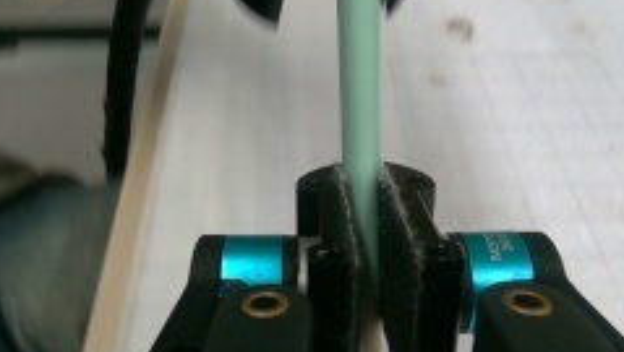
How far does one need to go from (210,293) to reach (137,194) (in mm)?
189

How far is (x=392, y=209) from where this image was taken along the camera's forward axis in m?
0.10

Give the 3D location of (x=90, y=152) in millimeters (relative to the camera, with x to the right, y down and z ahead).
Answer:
(-475, -50, 1204)

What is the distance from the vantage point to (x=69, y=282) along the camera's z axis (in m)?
0.32

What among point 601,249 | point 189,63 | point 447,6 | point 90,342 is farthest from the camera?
point 447,6

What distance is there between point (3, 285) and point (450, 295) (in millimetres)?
312

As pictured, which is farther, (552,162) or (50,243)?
(50,243)

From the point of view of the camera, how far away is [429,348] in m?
0.08

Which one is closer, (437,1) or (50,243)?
(50,243)

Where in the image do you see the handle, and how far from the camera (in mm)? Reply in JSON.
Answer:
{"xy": [358, 76], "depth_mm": 100}

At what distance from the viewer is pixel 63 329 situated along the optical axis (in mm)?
304

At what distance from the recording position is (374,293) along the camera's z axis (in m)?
0.11

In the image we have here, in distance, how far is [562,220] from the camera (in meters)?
0.24

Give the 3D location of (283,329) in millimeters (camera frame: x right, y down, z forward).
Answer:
(-3, 18, 65)

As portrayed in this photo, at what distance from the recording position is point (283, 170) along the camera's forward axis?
26.6 cm

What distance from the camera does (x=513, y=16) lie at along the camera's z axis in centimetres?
35.7

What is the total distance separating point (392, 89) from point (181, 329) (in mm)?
249

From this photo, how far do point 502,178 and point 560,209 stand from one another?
2.8cm
